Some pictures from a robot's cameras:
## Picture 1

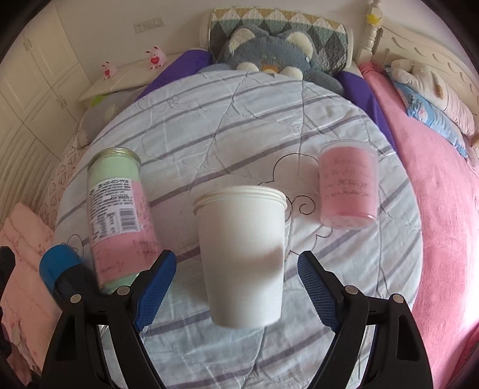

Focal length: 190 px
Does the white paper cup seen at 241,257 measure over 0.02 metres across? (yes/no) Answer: Yes
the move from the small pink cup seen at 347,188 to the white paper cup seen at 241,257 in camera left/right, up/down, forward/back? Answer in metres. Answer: Left 0.087 metres, down 0.046 metres and back 0.017 metres
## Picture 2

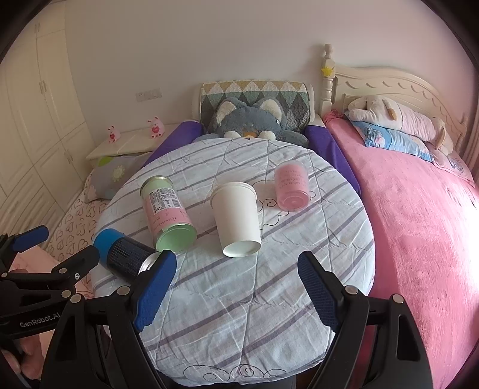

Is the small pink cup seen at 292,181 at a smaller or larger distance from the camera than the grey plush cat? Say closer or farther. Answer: Closer
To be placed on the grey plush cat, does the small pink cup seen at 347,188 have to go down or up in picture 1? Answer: Up
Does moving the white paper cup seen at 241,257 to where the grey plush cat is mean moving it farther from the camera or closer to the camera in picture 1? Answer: Farther
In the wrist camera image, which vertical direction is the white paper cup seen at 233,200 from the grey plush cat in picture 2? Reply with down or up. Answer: Down
